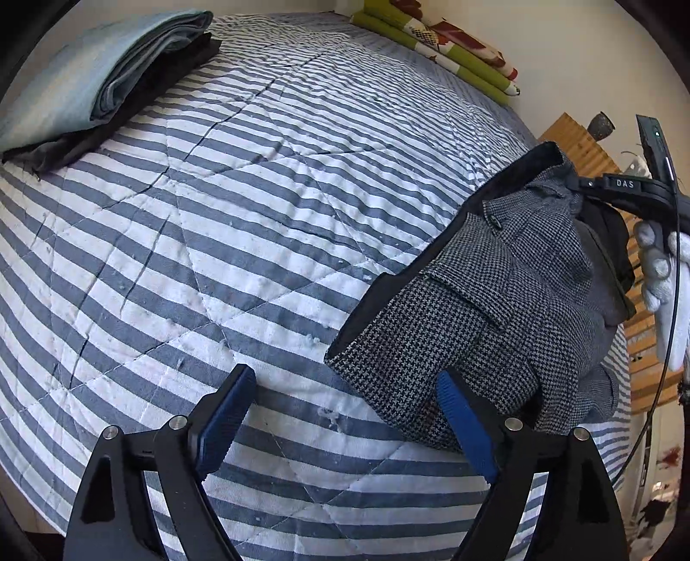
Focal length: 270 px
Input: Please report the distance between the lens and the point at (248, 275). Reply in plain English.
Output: The z-distance from the camera to the point at (248, 275) is 13.6cm.
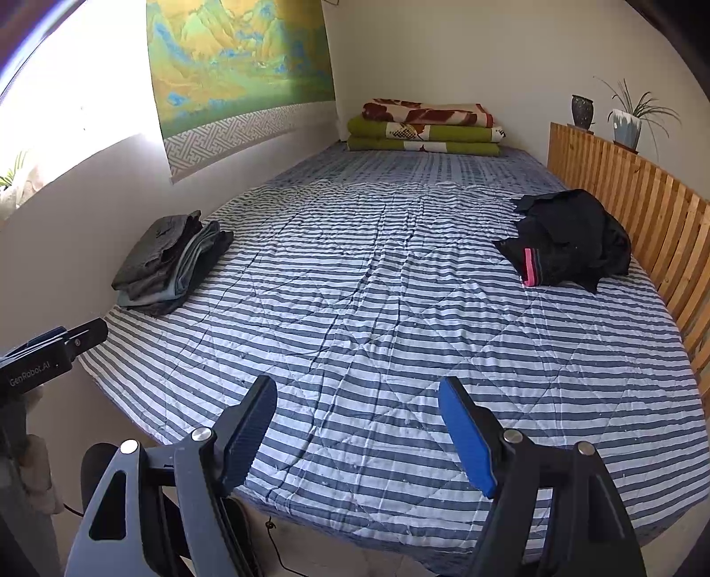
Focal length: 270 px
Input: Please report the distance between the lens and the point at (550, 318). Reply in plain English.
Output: The z-distance from the camera to the point at (550, 318) is 34.7cm.
